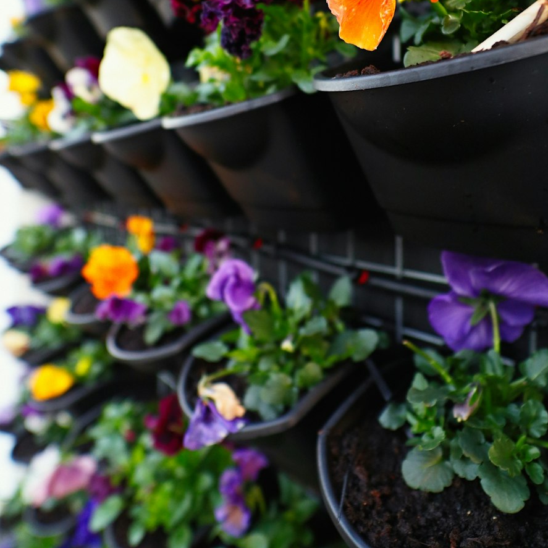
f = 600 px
Relative to the camera, the purple pansy flower at (x=476, y=296) sits at a depth of 30.4 cm.
The purple pansy flower at (x=476, y=296) and the black pot rim at (x=268, y=424) sit about 13.0 cm from each other.
